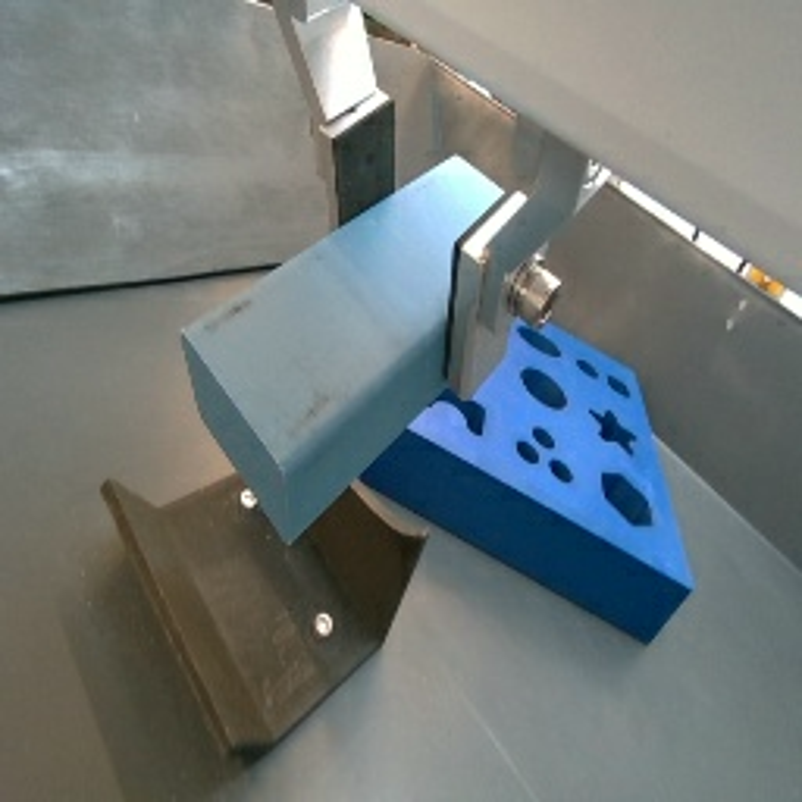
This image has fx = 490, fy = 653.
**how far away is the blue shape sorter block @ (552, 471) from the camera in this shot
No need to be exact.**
Roughly 37 centimetres

